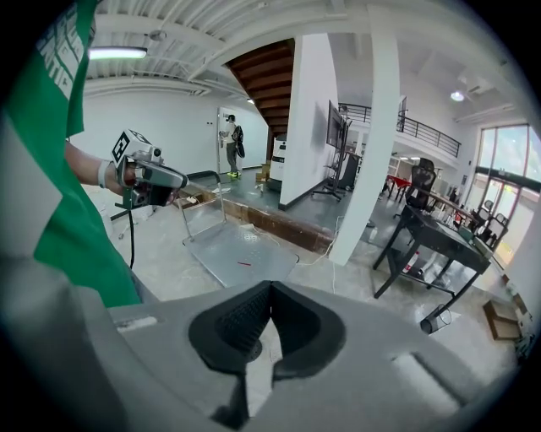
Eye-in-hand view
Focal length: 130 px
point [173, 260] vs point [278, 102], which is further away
Point [278, 102].
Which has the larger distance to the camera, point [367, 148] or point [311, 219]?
Point [311, 219].
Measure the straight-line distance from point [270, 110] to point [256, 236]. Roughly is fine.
9 ft.
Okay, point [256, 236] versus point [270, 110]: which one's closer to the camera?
Point [256, 236].
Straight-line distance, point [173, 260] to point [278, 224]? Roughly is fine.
4 ft.
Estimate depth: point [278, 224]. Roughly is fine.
5 ft.
